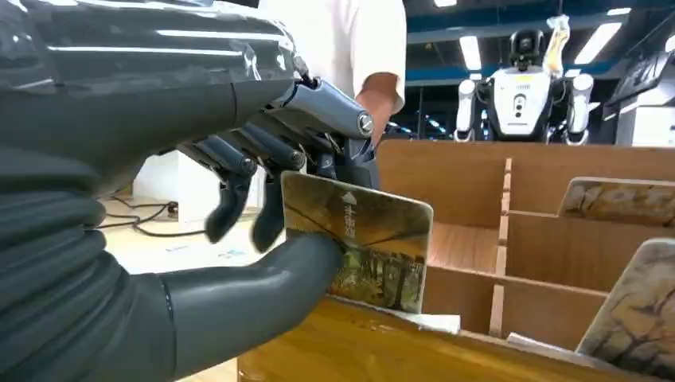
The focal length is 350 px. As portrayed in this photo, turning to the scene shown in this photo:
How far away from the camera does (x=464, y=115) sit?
6.711 feet

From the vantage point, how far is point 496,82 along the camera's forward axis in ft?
6.315

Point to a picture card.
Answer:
(374,239)

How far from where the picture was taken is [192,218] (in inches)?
23.27

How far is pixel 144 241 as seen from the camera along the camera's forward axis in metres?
0.470

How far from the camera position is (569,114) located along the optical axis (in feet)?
5.976
